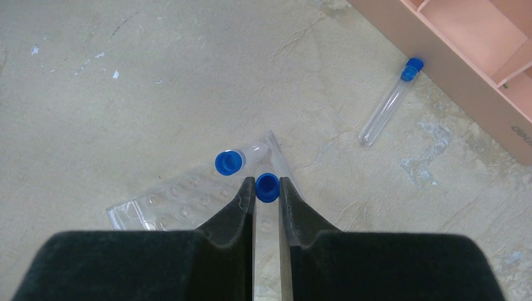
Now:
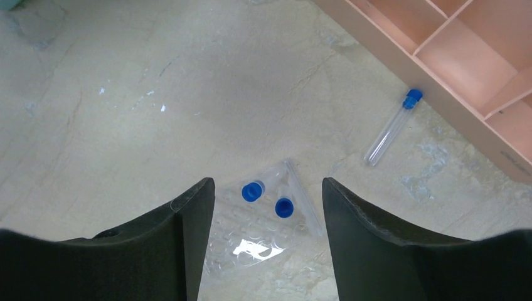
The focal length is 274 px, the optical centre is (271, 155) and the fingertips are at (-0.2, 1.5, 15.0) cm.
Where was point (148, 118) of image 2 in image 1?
[97, 87]
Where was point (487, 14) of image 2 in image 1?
out of view
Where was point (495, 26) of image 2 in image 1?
out of view
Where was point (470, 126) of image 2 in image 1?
[478, 98]
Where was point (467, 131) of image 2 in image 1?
[472, 106]
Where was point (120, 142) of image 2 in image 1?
[58, 116]
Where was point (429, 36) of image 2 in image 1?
out of view
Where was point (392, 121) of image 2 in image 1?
[389, 95]
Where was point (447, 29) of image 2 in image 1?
out of view
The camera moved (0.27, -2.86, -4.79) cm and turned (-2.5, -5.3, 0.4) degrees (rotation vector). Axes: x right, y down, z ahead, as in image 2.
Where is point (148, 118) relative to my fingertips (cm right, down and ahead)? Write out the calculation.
Same point in image 1: (97, 87)
Lens distortion: small
Without the rotation = (97, 87) rotated by (2.5, 5.3, -0.4) degrees = (128, 79)
Shift in y = 79 − 118 = -39 px
Pixels from centre = 79 − 155 = -76 px
Depth = (focal length × move down − pixels from centre × move ahead) ÷ shift = (274 × (-2.86) − (-76) × (-4.79)) ÷ (-39) = (-783.64 − 364.04) ÷ (-39) = -1147.68 ÷ (-39) = 29.4 cm
Right of the camera = (x − centre x) × depth ÷ focal length = (148 − 271) × 29.4 ÷ 274 = -13.2 cm
Down from the camera = (y − centre y) × depth ÷ focal length = (118 − 155) × 29.4 ÷ 274 = -4.0 cm
Offset = (right, down, depth) − fingertips = (-13.2, -4.0, 29.4) − (-0.2, 1.5, 15.0) = (-13.0, -5.5, 14.4) cm
Between the fingers? no
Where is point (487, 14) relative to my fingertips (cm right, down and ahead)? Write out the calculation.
Same point in image 1: out of view, so can't triangulate
Estimated depth ≈ 21.4 cm
Right of the camera ≈ 17.2 cm
Down from the camera ≈ -11.2 cm
Offset = (right, down, depth) − fingertips = (17.2, -11.2, 21.4) − (-0.2, 1.5, 15.0) = (17.4, -12.7, 6.4) cm
Between the fingers? no
